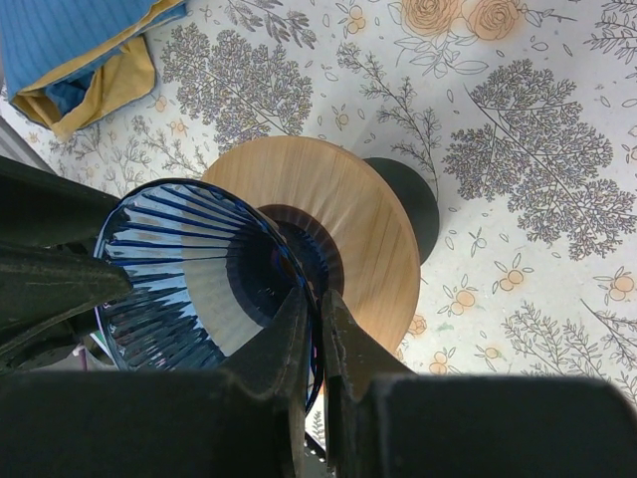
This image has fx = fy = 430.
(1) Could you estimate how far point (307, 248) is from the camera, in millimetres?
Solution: 176 millimetres
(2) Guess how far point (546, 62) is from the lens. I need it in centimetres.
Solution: 25.5 centimetres
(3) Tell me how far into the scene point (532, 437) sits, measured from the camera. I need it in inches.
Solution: 1.2 inches
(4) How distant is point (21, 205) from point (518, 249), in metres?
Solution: 0.271 metres
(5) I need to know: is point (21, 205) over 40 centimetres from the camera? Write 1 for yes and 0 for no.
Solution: 0
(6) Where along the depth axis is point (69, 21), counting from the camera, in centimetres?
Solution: 35.9 centimetres
